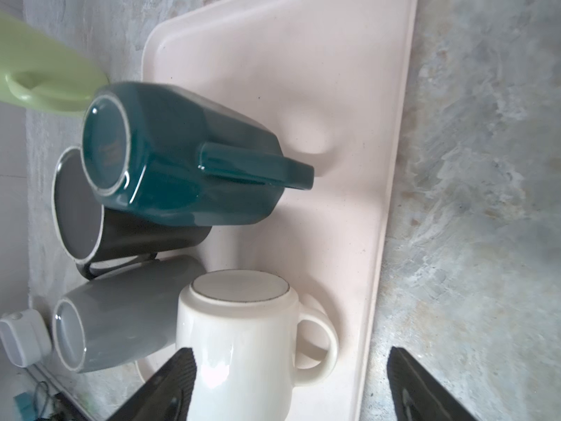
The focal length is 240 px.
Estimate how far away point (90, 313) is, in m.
0.165
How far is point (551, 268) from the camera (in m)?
0.131
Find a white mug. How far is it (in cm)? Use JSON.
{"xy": [241, 335], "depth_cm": 13.6}
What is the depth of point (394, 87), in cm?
16.3
